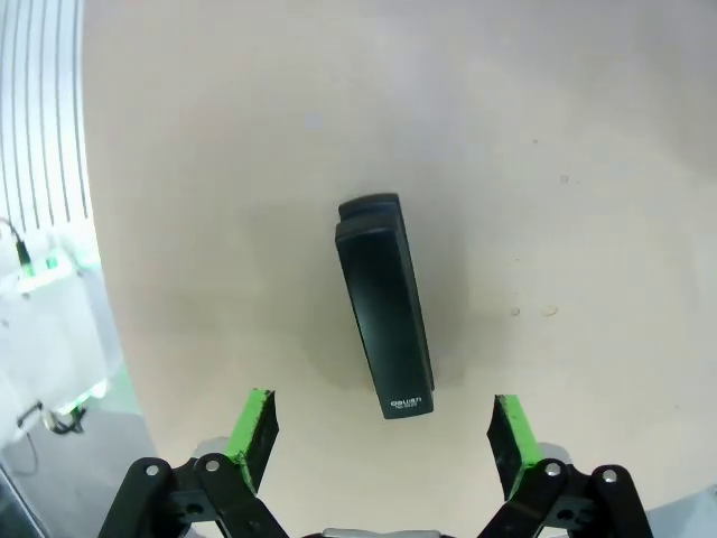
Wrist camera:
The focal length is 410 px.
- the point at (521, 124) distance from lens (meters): 0.20
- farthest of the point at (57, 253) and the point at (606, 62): point at (57, 253)
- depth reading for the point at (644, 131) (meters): 0.19
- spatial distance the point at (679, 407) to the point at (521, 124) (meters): 0.25
